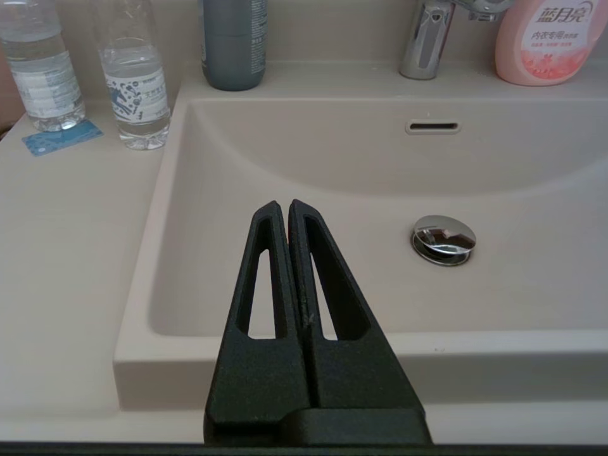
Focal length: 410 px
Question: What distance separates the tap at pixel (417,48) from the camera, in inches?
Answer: ~18.9 inches

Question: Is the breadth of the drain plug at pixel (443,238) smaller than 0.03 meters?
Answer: no

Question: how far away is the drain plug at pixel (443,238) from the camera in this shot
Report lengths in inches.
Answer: ~17.6 inches

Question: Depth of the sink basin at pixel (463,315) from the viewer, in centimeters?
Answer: ~38.4 centimeters

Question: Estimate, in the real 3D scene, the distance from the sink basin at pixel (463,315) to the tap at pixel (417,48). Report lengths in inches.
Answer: ~12.2 inches

